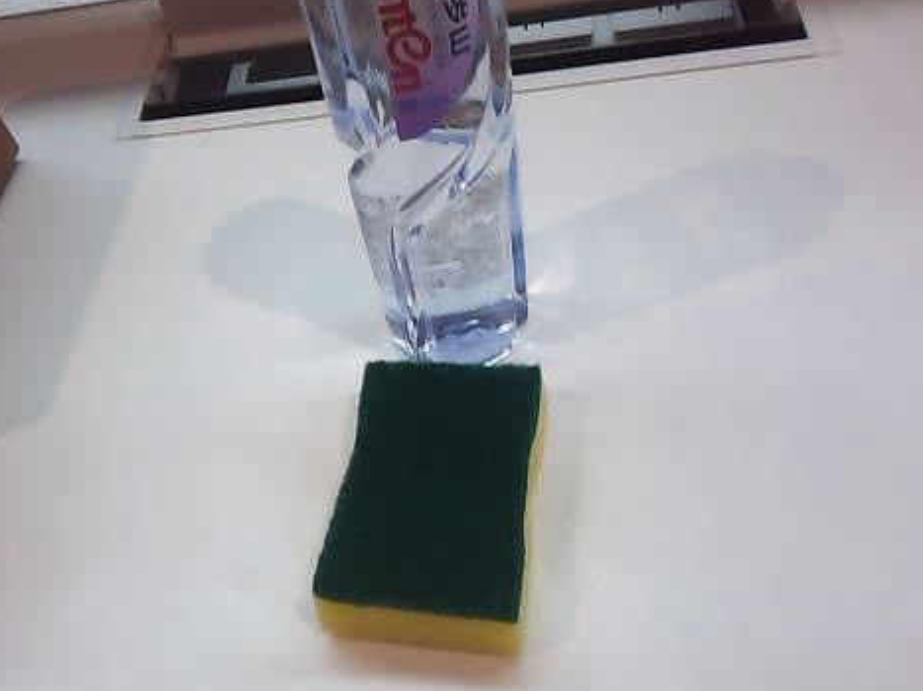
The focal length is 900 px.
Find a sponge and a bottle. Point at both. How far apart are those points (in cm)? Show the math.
Sponge: pixel (435, 500), depth ≈ 31.2 cm
Bottle: pixel (419, 123), depth ≈ 27.9 cm
Difference in the image plane ≈ 12.1 cm
Depth difference = 31.2 − 27.9 = 3.3 cm
Distance = √(difference in the image plane² + depth difference²) = √(12.1² + 3.3²) = 12.5 cm
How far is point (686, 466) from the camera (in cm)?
33.1
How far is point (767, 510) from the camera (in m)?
0.316
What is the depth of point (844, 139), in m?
0.416
